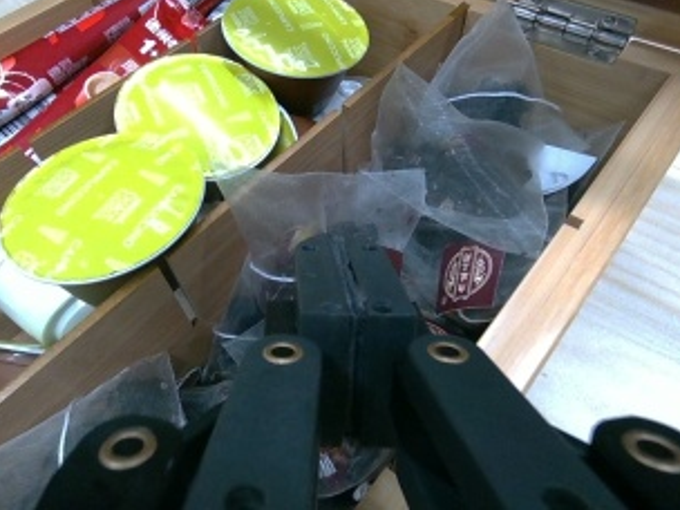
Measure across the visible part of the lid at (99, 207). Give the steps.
Real span ≈ 5.2 cm
Edge pixels: (0, 241), (201, 174)
Apparent span = √((201 - 0)² + (241 - 174)²) = 212 px
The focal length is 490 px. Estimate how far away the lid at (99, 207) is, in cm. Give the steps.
Depth = focal length × real span / apparent span = 490 × 5.2 / 212 = 12.0 cm
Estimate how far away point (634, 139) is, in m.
0.126
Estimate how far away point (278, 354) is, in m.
0.073
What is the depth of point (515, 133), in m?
0.144
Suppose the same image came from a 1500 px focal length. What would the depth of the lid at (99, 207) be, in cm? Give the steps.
Depth = focal length × real span / apparent span = 1500 × 5.2 / 212 = 36.8 cm
